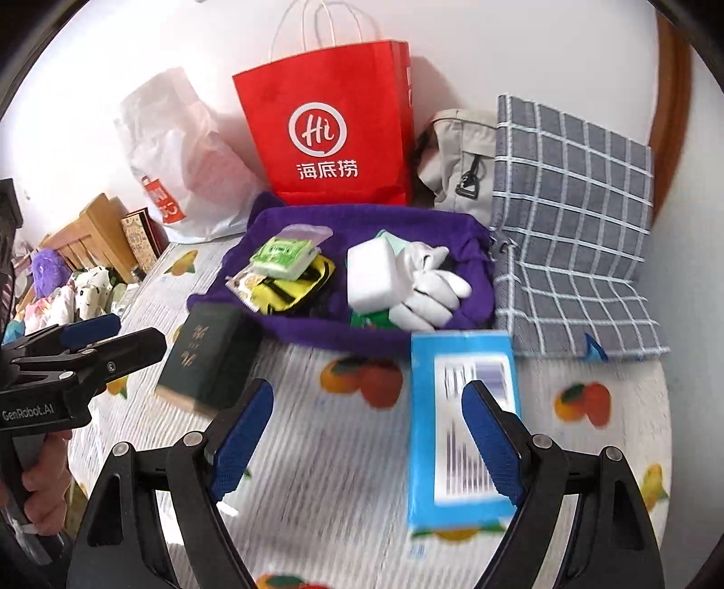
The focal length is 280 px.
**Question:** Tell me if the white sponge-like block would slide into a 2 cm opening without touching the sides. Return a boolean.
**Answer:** false

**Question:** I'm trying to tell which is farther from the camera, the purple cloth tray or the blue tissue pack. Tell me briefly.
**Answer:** I'd go with the purple cloth tray.

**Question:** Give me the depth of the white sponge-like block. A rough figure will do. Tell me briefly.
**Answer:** About 28 cm.

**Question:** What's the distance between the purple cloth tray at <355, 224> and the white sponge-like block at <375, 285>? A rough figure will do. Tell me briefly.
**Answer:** The distance is about 16 cm.

